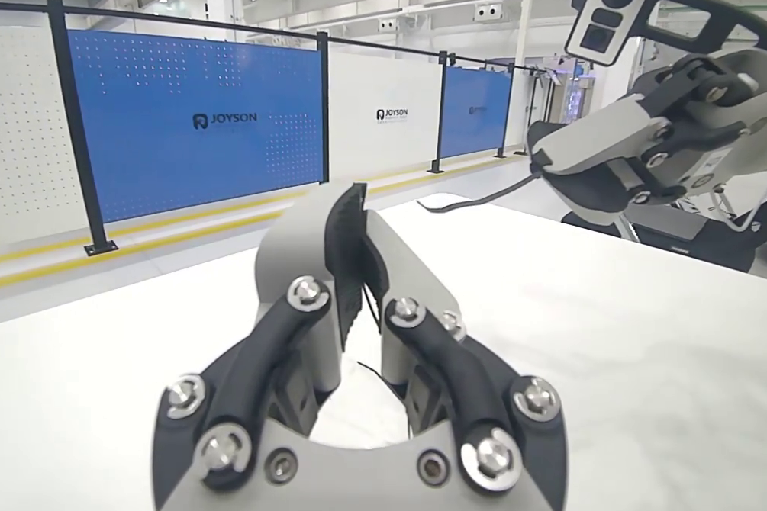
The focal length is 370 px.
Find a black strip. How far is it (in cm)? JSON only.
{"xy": [57, 14], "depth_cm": 134.7}
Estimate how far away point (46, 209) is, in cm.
154.4
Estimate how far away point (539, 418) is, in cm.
6.8
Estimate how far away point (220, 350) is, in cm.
31.7
